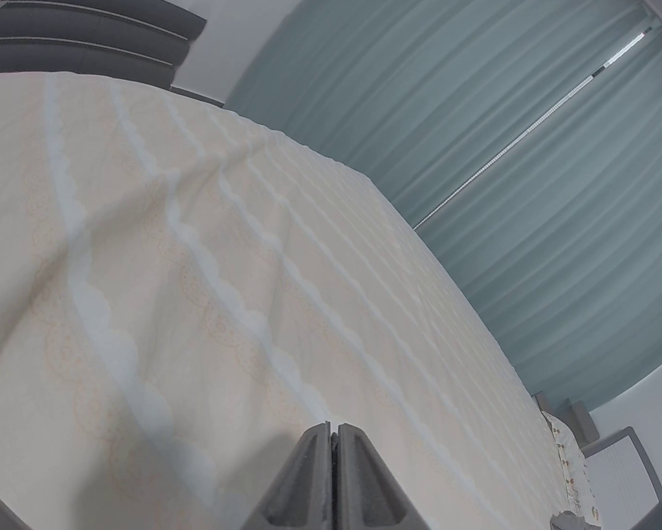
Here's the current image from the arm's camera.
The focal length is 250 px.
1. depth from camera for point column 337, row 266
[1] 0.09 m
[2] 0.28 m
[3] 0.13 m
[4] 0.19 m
[2] 0.28 m
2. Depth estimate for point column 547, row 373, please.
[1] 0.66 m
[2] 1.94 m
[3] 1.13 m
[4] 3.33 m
[3] 1.13 m
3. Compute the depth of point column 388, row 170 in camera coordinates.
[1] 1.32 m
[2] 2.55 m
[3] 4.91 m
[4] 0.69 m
[1] 1.32 m
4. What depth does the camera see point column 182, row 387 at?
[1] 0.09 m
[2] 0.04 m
[1] 0.09 m
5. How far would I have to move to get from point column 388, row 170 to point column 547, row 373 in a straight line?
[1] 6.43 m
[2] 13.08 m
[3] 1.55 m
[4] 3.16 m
[3] 1.55 m
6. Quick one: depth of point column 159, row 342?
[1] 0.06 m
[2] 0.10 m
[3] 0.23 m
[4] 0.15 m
[2] 0.10 m
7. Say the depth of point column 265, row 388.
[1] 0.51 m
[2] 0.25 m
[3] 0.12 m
[3] 0.12 m
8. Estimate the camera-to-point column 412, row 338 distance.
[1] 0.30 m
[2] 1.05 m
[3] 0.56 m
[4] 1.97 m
[1] 0.30 m
